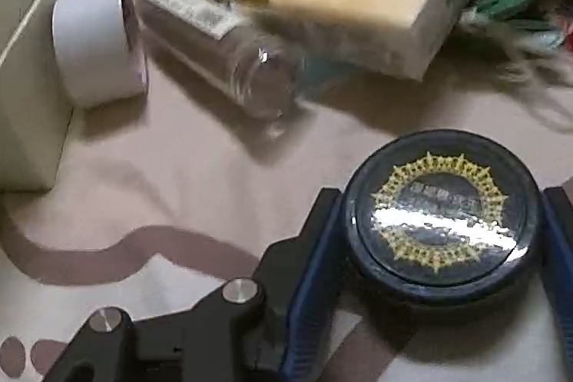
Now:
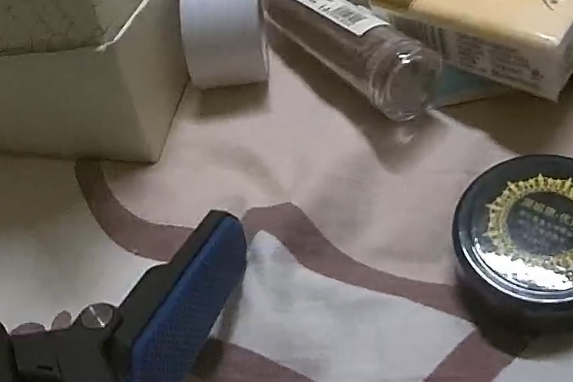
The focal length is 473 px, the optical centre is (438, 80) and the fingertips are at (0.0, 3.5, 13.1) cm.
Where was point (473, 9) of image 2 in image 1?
out of view
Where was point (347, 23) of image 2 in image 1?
[208, 27]
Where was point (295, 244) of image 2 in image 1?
[180, 258]
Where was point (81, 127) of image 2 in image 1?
out of view
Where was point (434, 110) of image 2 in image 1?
[305, 101]
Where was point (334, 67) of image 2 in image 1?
[202, 71]
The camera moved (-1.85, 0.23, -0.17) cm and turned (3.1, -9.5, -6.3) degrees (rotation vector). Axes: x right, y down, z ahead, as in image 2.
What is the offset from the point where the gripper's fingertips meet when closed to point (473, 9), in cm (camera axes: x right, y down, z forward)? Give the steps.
Same point in image 1: out of view, so can't triangulate
Depth by eye ~ 15.2 cm
Right of the camera = (x - centre x) * depth / focal length = (473 - 438) * 15.2 / 473 = 1.1 cm
Down from the camera = (y - centre y) * depth / focal length = (9 - 80) * 15.2 / 473 = -2.3 cm
From the fingertips = (right, down, depth) - fingertips = (1.1, -2.3, 15.2) - (0.0, 3.5, 13.1) = (1.1, -5.8, 2.1) cm
If I closed now, would that point be between the fingertips? no
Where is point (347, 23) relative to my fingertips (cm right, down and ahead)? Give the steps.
Same point in image 1: (208, 27)
Lens distortion: too large to triangulate
Depth by eye ~ 15.6 cm
Right of the camera = (x - centre x) * depth / focal length = (347 - 438) * 15.6 / 473 = -3.0 cm
Down from the camera = (y - centre y) * depth / focal length = (23 - 80) * 15.6 / 473 = -1.9 cm
From the fingertips = (right, down, depth) - fingertips = (-3.0, -1.9, 15.6) - (0.0, 3.5, 13.1) = (-3.0, -5.4, 2.5) cm
If I closed now, would that point be between the fingertips? no
